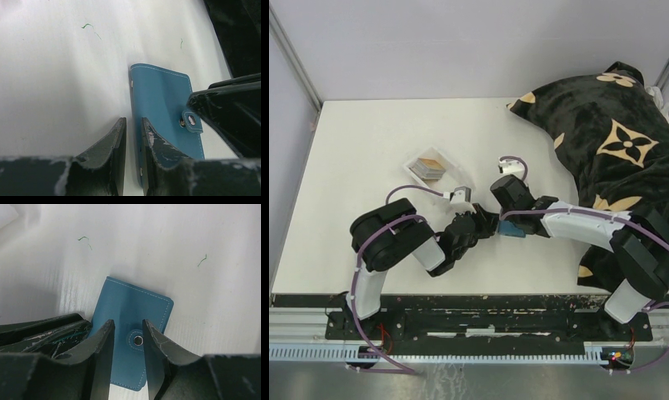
Depth to the blue wallet at (162, 97), please.
A. 17 cm
B. 26 cm
Answer: A
Determine whether the surface at (51, 95) or the surface at (194, 118) is closer to the camera.
A. the surface at (51, 95)
B. the surface at (194, 118)
Answer: A
Is the surface at (4, 2) set back farther from the camera than the surface at (203, 84)?
A. Yes
B. No
Answer: B
Between the surface at (243, 51) and the surface at (45, 56), what's closest to the camera?
A. the surface at (45, 56)
B. the surface at (243, 51)
Answer: A
Say how far the surface at (45, 56) is from the blue wallet at (162, 97).
A. 10 cm
B. 5 cm
Answer: A
How far away from the viewer does the surface at (35, 25) sit?
A. 13 cm
B. 1 cm
C. 3 cm
D. 6 cm
Answer: A
How far is the surface at (203, 84) located from the surface at (243, 51)?
A. 1 cm
B. 11 cm
C. 2 cm
D. 5 cm
Answer: B
